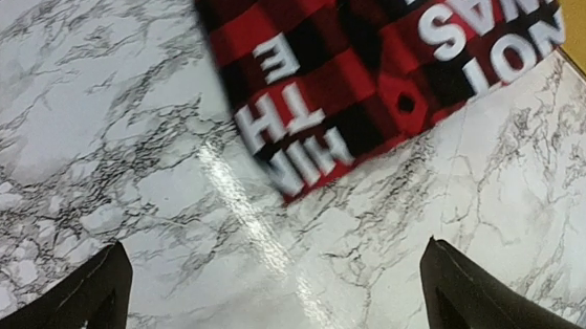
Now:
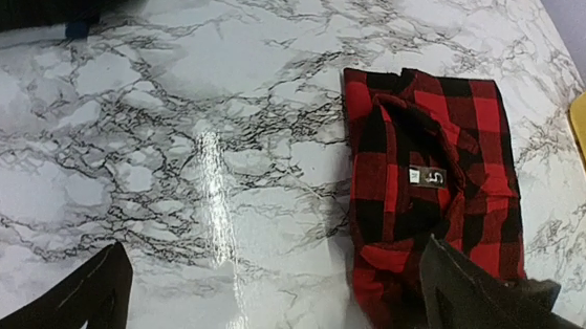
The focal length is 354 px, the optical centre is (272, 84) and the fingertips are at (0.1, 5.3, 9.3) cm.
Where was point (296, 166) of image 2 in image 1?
[148, 203]
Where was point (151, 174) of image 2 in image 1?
[33, 263]
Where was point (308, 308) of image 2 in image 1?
out of view
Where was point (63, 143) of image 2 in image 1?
out of view
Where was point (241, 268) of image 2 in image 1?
[134, 322]
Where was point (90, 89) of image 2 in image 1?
out of view
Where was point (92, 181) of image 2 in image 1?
out of view
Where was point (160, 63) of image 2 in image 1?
[10, 160]
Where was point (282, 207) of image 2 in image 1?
[149, 251]
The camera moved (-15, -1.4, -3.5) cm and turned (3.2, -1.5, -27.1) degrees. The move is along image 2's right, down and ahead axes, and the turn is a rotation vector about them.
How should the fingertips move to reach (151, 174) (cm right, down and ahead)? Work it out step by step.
In image 1: (33, 263)
Lens distortion: too large to triangulate
Depth by eye ≈ 26.0 cm
Right of the camera ≈ -9.5 cm
Down from the camera ≈ 7.0 cm
From the fingertips = (right, down, depth) - fingertips = (-9.5, 7.0, 26.0) - (0.1, 5.3, 9.3) = (-9.6, 1.7, 16.7) cm
Would closing now pinch that exact spot? no
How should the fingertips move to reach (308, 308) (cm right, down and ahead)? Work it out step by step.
In image 1: out of view, so can't triangulate
Depth by eye ≈ 24.1 cm
Right of the camera ≈ 2.8 cm
Down from the camera ≈ 17.7 cm
From the fingertips = (right, down, depth) - fingertips = (2.8, 17.7, 24.1) - (0.1, 5.3, 9.3) = (2.7, 12.4, 14.8) cm
Would closing now pinch that exact spot? no
